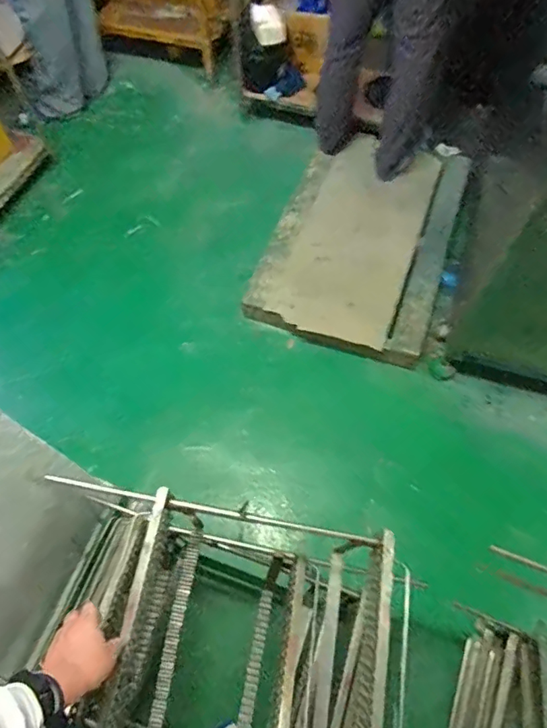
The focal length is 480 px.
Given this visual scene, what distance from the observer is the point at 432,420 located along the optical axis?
5.747 feet

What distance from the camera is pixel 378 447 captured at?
1796mm

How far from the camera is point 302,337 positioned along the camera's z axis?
1735 millimetres

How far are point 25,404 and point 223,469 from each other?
0.728 m

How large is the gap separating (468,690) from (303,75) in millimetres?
2400

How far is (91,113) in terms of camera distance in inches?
94.97

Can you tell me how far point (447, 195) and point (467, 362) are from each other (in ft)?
2.430

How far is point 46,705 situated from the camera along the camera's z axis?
514 mm

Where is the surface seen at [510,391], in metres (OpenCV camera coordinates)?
(0.824, 0.095, 1.668)

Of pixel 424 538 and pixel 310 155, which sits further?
pixel 310 155

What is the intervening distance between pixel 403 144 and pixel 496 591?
1703 millimetres

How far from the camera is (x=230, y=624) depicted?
1424 millimetres

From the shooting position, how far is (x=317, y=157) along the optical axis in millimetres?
2092

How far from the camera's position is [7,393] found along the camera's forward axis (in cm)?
168.2

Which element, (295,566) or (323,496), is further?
(323,496)

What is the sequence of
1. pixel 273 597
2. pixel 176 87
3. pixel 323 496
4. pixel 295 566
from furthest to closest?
pixel 176 87 → pixel 323 496 → pixel 273 597 → pixel 295 566

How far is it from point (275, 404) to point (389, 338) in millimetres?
476

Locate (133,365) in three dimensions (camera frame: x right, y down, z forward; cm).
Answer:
(-52.5, 0.4, 179.7)

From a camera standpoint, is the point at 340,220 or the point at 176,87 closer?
the point at 340,220

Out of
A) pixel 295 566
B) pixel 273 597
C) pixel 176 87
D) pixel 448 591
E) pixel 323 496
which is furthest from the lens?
pixel 176 87

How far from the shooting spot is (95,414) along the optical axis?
167.8 centimetres

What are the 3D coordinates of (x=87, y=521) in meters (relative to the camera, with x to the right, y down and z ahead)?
(-0.497, 0.420, 1.282)

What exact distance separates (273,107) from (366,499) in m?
1.801
